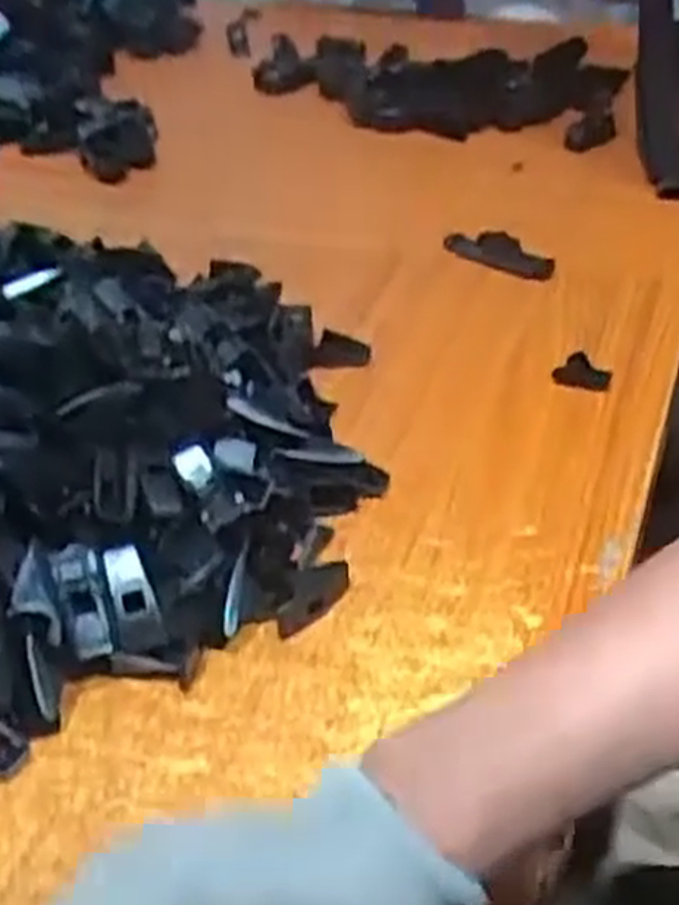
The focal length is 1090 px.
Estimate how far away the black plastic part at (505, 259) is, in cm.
68.4
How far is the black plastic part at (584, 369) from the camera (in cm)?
58.7
